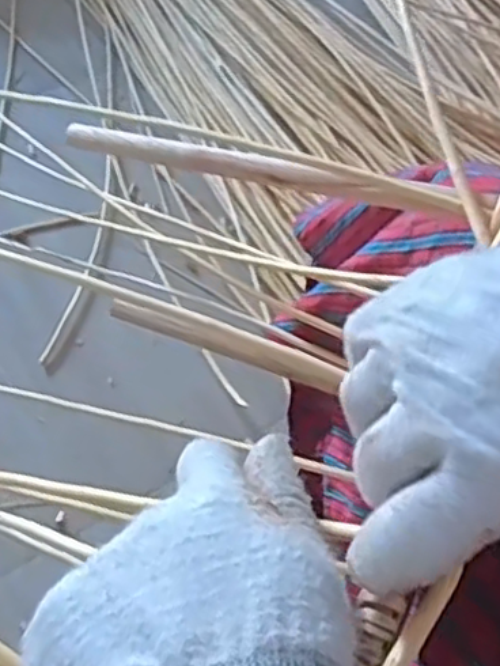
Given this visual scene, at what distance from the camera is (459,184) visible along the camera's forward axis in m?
0.385

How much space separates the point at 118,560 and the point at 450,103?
0.923m

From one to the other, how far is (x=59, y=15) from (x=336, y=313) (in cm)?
89.1

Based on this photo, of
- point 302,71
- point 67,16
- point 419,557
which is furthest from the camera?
point 67,16

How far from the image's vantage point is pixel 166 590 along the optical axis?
0.258 metres

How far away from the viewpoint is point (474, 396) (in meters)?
0.246

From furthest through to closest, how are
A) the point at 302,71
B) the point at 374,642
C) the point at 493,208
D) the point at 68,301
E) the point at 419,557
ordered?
the point at 302,71
the point at 68,301
the point at 493,208
the point at 374,642
the point at 419,557

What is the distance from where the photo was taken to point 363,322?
0.920 feet

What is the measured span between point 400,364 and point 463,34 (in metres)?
1.001

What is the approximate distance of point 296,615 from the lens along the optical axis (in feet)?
0.828

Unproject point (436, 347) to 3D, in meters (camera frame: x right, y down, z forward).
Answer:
(0.056, 0.004, 0.258)

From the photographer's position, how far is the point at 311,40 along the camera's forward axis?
3.689ft

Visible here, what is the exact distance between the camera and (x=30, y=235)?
3.244 feet

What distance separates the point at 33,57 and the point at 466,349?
1.061 metres

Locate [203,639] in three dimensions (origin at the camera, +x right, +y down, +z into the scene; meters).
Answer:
(-0.014, 0.085, 0.245)

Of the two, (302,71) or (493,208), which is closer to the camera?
(493,208)

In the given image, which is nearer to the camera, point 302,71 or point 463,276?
point 463,276

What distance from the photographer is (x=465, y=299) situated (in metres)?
0.259

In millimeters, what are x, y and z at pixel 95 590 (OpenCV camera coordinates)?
(-48, 79, 266)

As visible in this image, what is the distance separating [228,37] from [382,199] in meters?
0.807

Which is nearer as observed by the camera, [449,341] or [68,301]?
[449,341]

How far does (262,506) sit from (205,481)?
23 mm

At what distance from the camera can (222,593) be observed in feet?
0.841
